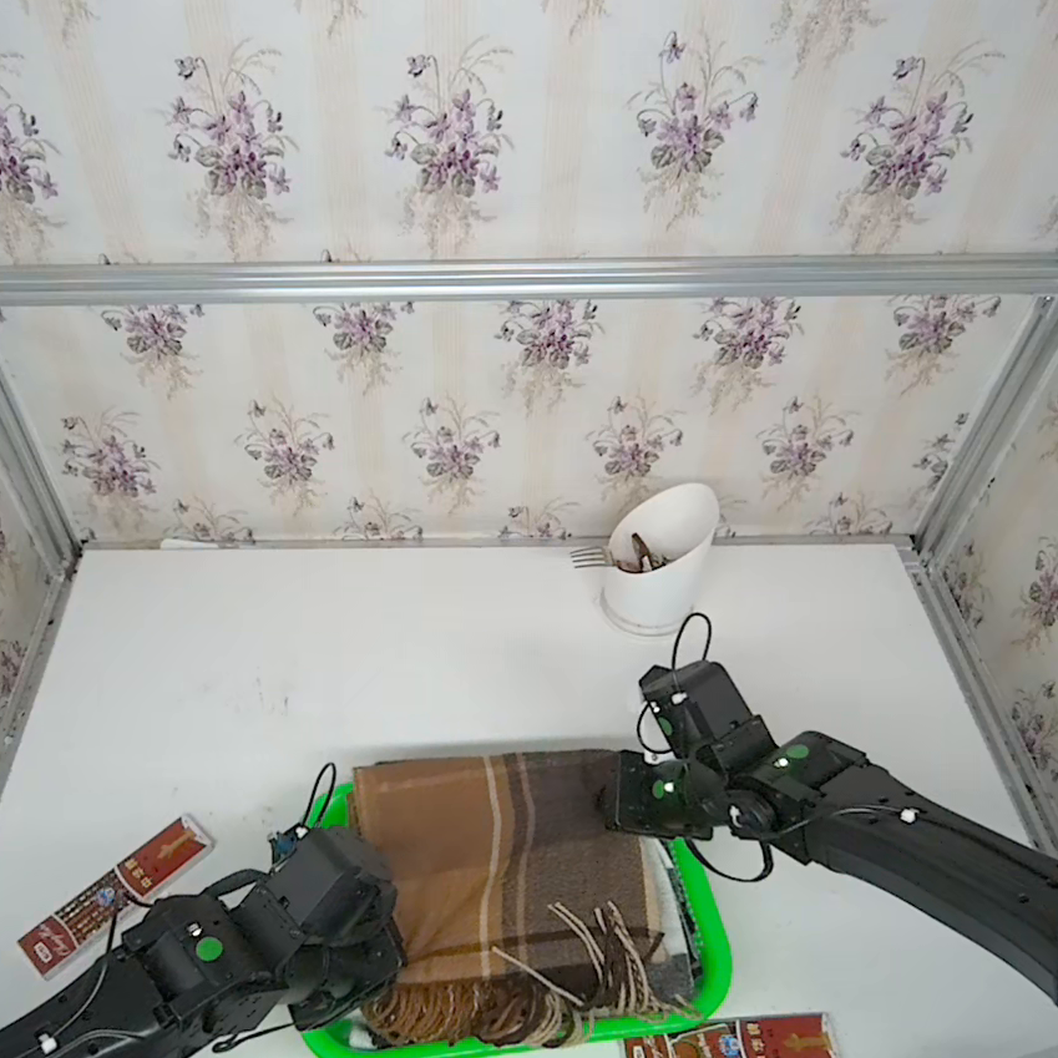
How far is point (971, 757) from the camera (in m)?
1.046
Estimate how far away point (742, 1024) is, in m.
0.819
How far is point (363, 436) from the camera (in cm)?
114.4
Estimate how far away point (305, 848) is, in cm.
59.5
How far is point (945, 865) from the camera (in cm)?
51.8
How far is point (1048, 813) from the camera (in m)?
1.038
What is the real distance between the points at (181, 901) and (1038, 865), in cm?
49.8
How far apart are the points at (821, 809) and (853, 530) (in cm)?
81.3
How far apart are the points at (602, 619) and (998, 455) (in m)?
0.534
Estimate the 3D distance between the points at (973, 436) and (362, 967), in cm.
98.9
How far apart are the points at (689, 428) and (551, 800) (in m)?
0.549
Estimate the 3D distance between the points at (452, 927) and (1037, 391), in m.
0.906
